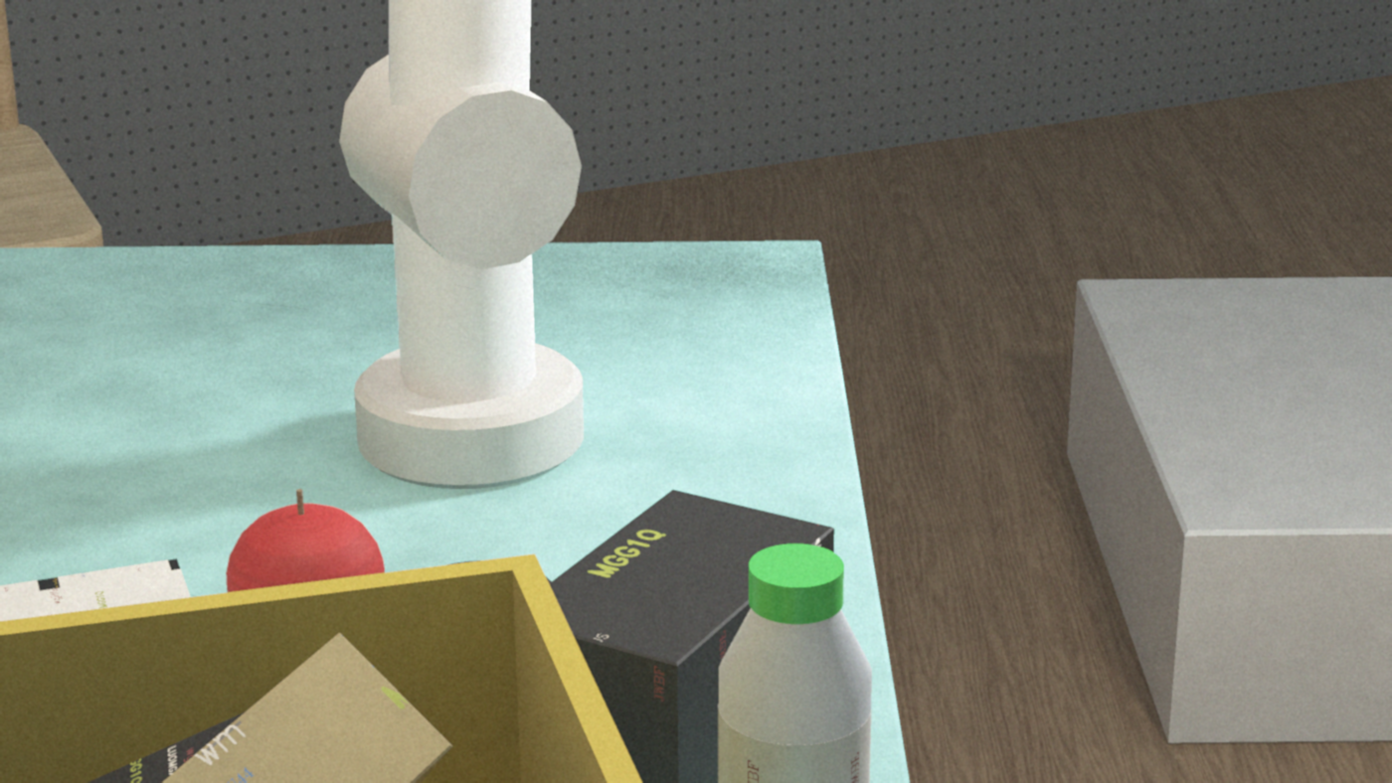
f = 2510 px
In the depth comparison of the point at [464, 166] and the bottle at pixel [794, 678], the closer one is the bottle at pixel [794, 678].
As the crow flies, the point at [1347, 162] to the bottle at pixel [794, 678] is 3477 mm.
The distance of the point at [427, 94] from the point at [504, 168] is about 46 mm.
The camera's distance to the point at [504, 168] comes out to 1087 mm.
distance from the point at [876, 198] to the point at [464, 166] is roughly 2876 mm
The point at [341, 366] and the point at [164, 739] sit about 494 mm from each other.
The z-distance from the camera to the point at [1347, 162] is 4072 mm.
